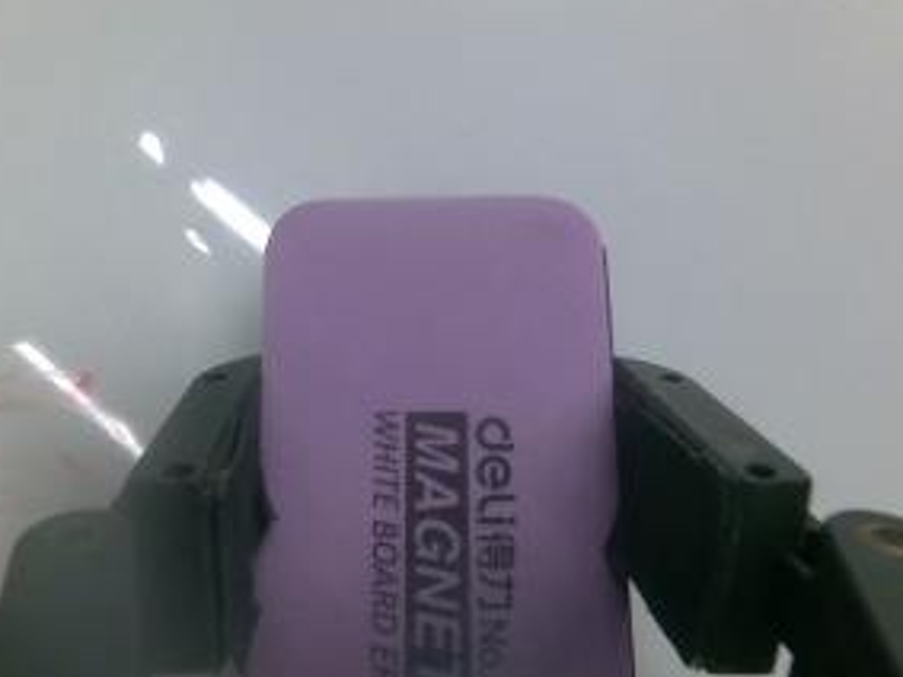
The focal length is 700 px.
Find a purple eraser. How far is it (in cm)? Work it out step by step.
Pixel: (441, 640)
Endpoints: (266, 474), (614, 474)
Apparent size = 614 - 266 = 348 px
True size ≈ 4.3 cm
Depth = focal length * true size / apparent size = 700 * 4.3 / 348 = 8.6 cm
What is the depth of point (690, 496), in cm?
7.2
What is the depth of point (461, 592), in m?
0.083
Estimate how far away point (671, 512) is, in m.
0.075
